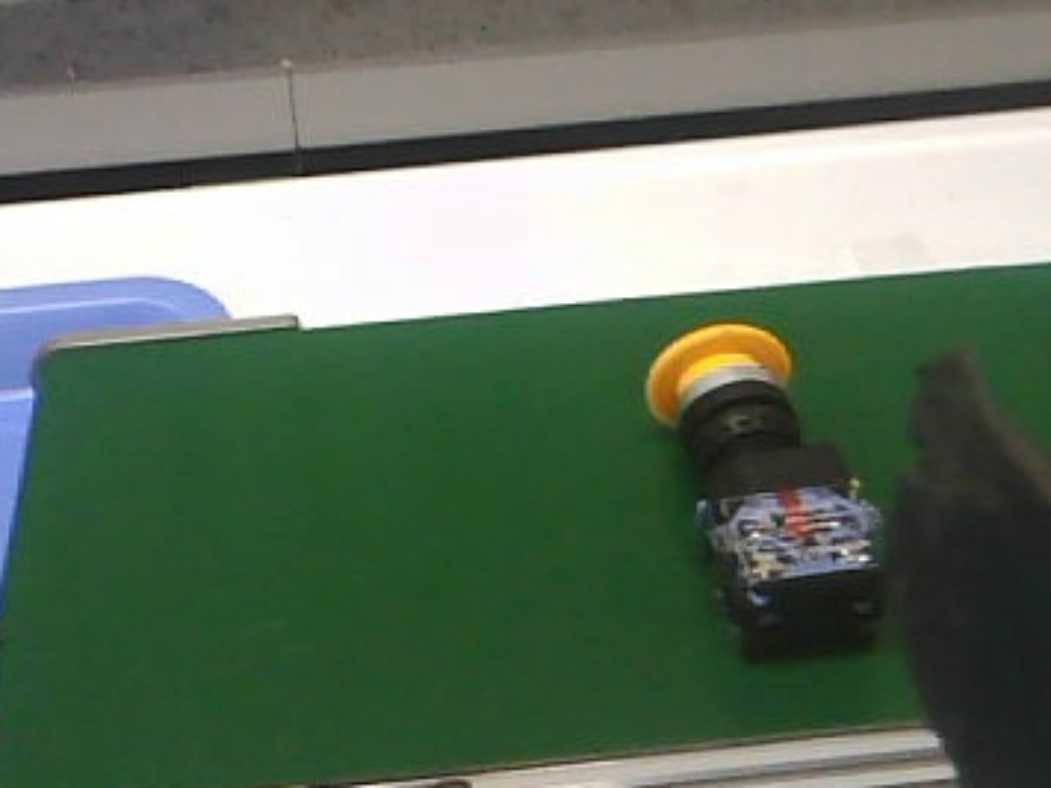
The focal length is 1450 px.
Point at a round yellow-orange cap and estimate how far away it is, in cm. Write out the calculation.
Pixel: (733, 343)
Endpoints: (649, 389), (782, 340)
Size in the image = √((782 − 649)² + (389 − 340)²) = 142 px
Real size ≈ 3.9 cm
Distance = focal length × real size ÷ size in the image = 1450 × 3.9 ÷ 142 = 39.8 cm
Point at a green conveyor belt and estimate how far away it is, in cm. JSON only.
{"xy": [397, 550], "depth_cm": 36.5}
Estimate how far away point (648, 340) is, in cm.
42.2
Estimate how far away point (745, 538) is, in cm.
33.9
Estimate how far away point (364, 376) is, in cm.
41.4
